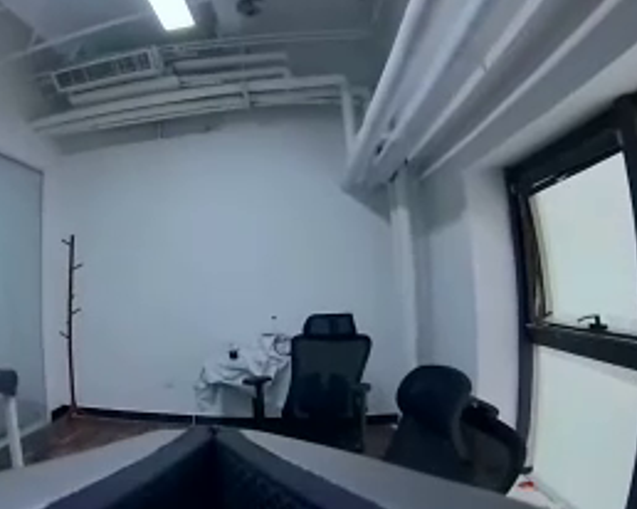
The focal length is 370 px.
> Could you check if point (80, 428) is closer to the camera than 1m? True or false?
false
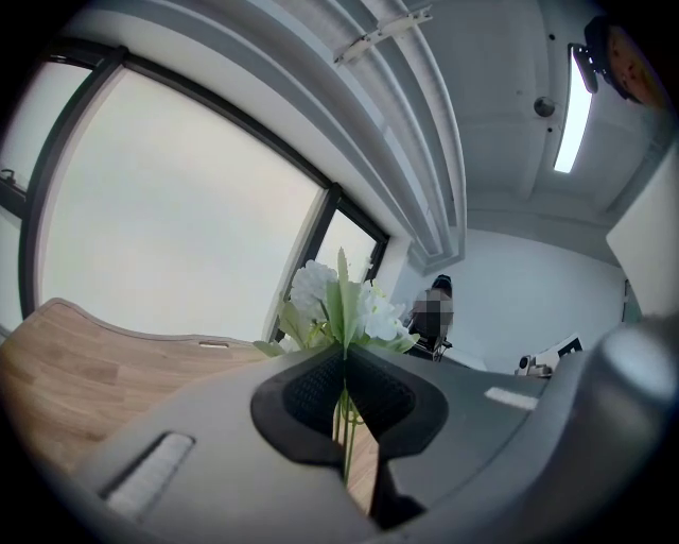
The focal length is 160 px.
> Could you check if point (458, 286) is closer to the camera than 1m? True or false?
false
